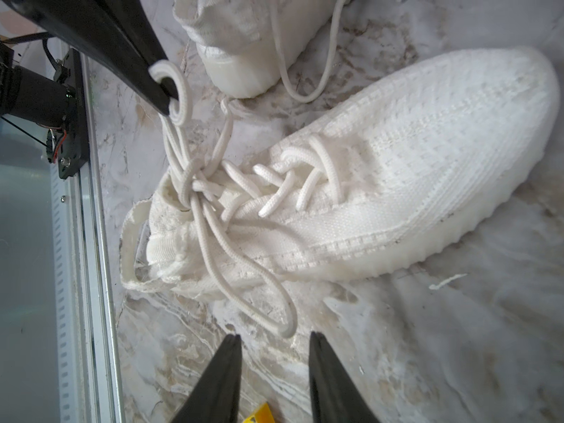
- the shoe @ x=372, y=188 in-plane end effector correction: right: 4cm and up: 5cm
- end effector to the shoe @ x=372, y=188 axial: 4cm
